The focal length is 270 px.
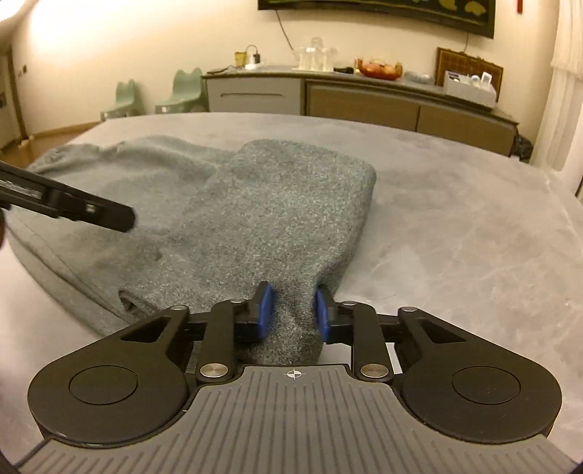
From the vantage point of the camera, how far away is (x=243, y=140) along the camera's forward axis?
43.3 cm

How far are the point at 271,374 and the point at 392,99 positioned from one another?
4.467 ft

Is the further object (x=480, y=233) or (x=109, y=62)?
(x=109, y=62)

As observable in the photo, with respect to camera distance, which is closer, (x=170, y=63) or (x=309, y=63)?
(x=309, y=63)

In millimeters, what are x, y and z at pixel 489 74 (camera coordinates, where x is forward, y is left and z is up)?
(1104, -1149, 984)

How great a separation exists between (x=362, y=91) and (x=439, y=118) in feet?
1.316

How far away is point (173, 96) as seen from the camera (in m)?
1.755

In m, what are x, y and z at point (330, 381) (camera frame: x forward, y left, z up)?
(0.057, -0.008, -0.033)

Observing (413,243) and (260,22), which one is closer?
(413,243)

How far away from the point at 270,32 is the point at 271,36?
0.029 m

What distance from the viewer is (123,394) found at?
0.149 feet

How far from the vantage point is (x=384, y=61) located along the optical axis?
1340mm

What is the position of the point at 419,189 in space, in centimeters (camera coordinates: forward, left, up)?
(30.8, -14.9, 6.1)

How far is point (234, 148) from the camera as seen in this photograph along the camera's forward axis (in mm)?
403

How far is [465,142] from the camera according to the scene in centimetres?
112.6

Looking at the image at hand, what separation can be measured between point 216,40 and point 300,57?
75.2 cm

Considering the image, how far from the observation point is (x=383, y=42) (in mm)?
1265

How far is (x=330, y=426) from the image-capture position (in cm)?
4.4

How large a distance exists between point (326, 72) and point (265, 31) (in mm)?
604

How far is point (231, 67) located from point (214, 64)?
219 millimetres

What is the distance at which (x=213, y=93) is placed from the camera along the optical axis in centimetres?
140.5

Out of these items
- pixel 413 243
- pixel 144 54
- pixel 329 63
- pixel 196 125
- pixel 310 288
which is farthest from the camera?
pixel 144 54

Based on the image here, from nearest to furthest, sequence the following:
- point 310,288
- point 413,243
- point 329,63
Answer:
point 310,288
point 413,243
point 329,63
